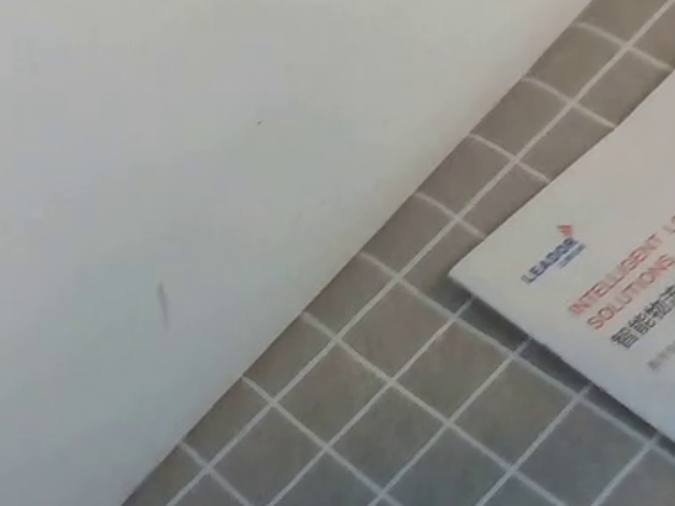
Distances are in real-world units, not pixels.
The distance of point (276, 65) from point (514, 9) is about 18.6 cm.
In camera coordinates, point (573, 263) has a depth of 58.9 cm.
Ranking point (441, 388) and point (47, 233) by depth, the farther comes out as point (441, 388).
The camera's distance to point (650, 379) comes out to 53.5 cm.
